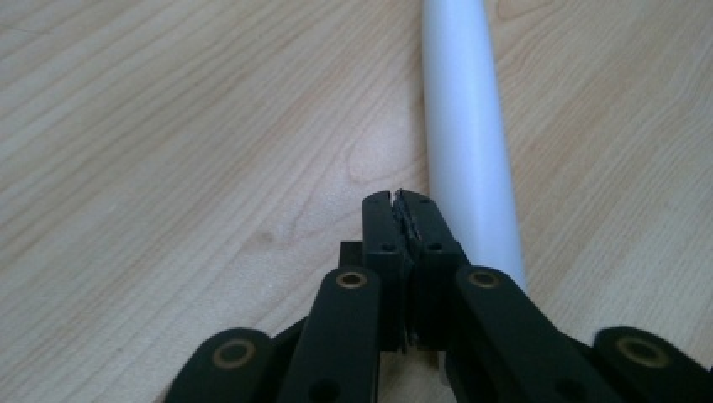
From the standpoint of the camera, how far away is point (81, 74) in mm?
131

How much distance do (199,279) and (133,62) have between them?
86mm

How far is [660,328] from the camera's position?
4.72 inches

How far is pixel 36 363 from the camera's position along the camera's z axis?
103 mm

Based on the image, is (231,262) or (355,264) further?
(231,262)

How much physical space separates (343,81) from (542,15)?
9.4cm

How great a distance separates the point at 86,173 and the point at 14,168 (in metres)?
0.023

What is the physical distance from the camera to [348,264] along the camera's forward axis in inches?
3.32

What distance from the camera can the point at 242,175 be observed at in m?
0.124

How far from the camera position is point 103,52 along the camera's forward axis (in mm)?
135

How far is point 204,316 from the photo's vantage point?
0.360 feet

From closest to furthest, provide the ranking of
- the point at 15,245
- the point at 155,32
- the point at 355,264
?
1. the point at 355,264
2. the point at 15,245
3. the point at 155,32

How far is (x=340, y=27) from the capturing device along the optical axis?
14.6 centimetres

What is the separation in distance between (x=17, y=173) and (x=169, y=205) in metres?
0.050

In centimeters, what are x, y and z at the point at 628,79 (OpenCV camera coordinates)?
(11.2, -5.1, 15.0)

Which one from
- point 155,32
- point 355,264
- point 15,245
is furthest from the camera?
point 155,32

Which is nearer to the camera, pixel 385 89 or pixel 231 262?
pixel 231 262

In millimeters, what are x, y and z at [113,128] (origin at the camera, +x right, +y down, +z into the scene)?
(-84, -26, 126)

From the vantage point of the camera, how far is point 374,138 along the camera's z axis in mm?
132

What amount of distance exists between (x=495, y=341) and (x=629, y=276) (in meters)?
0.101

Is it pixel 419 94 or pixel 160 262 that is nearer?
pixel 160 262

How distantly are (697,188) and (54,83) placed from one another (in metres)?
0.239

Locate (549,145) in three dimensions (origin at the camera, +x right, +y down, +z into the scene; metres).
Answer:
(0.073, -0.021, 0.137)
